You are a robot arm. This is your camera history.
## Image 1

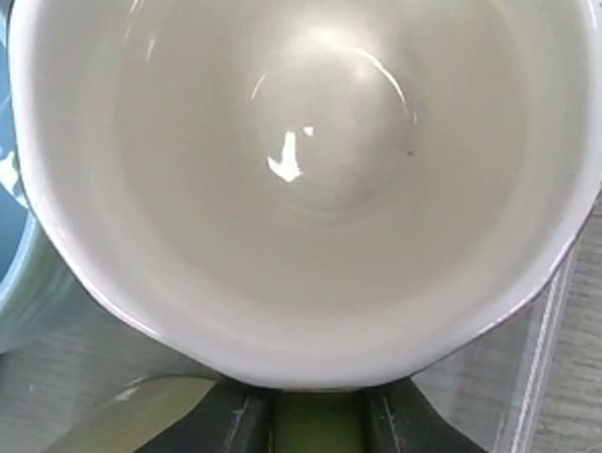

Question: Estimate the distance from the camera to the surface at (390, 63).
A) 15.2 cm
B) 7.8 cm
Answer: A) 15.2 cm

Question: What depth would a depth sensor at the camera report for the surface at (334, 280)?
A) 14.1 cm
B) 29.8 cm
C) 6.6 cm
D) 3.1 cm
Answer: A) 14.1 cm

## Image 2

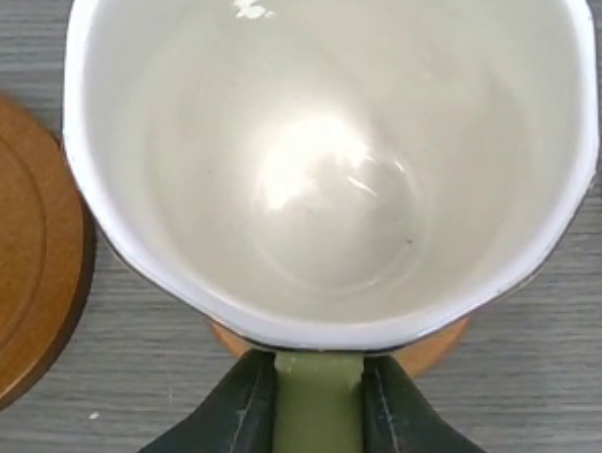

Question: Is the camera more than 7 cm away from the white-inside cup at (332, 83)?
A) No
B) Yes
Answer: B) Yes

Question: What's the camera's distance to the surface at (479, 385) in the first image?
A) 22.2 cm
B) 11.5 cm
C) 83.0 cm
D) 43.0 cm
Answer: A) 22.2 cm

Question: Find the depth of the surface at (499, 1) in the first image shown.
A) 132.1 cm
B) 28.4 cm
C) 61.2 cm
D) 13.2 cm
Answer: D) 13.2 cm

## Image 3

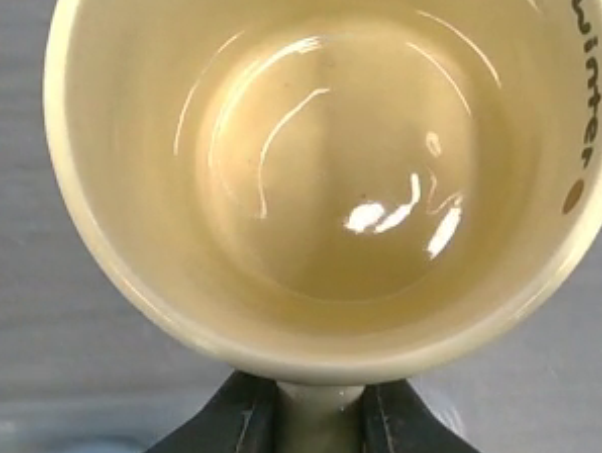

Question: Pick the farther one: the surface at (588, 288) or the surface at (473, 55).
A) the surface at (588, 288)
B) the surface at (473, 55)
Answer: A) the surface at (588, 288)

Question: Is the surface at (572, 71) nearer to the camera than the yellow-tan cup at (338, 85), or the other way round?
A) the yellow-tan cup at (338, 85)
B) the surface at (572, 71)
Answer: B) the surface at (572, 71)

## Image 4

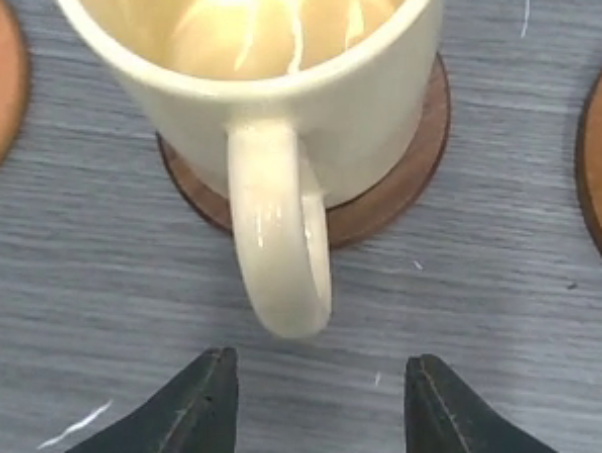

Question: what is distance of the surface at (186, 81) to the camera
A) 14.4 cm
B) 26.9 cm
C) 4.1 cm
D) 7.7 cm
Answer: A) 14.4 cm

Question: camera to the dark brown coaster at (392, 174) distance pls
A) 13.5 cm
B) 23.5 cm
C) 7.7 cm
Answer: B) 23.5 cm

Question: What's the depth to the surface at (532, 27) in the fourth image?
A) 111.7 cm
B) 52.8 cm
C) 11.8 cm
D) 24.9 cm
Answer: D) 24.9 cm

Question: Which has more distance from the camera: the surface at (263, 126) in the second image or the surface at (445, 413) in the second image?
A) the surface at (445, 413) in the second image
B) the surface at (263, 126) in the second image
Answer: A) the surface at (445, 413) in the second image

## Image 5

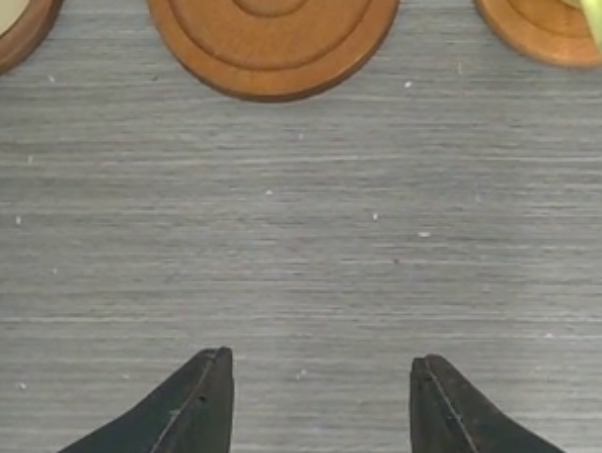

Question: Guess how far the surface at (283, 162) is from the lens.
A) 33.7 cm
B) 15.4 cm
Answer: A) 33.7 cm

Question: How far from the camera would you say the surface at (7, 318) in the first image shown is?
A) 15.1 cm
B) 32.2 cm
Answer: A) 15.1 cm

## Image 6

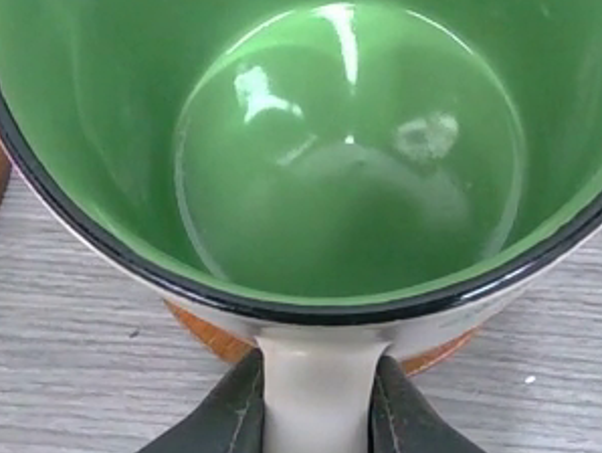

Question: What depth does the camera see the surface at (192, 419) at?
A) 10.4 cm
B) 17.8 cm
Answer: A) 10.4 cm

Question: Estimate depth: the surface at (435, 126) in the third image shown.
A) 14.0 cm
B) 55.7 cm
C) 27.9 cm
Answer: A) 14.0 cm

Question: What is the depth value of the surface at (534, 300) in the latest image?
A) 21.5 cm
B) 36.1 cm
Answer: A) 21.5 cm

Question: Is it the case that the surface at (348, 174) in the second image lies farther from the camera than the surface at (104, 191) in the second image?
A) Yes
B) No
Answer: A) Yes

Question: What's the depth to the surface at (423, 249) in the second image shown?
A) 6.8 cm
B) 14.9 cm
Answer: B) 14.9 cm

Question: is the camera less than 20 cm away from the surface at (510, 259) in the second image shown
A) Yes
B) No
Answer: A) Yes

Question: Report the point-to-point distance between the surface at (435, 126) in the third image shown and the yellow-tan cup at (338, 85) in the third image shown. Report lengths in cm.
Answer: 1.8 cm

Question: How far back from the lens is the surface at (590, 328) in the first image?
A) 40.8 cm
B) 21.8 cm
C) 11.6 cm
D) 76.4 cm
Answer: B) 21.8 cm

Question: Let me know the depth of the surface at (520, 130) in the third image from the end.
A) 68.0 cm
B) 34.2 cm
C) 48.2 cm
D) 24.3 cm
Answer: D) 24.3 cm

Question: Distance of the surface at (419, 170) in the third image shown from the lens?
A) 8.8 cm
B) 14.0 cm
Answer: B) 14.0 cm

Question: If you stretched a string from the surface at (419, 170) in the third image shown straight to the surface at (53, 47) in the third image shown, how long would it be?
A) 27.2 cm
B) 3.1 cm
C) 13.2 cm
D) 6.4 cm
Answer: D) 6.4 cm

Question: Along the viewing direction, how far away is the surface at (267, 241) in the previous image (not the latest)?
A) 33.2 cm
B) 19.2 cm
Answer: A) 33.2 cm

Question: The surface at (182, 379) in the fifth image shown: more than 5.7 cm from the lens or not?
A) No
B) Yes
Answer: B) Yes

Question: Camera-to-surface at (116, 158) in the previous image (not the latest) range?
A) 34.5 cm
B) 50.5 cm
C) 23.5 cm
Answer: A) 34.5 cm

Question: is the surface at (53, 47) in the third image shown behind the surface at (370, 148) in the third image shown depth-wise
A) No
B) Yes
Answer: A) No

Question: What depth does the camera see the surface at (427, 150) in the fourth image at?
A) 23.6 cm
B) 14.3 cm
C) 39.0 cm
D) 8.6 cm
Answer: A) 23.6 cm

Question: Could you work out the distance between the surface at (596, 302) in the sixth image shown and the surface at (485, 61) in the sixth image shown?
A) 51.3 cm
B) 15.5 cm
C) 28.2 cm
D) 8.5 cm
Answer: D) 8.5 cm

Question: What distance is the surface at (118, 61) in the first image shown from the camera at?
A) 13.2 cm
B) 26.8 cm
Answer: A) 13.2 cm

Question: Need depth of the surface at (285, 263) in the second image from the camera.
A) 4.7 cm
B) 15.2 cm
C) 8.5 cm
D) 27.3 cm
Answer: B) 15.2 cm

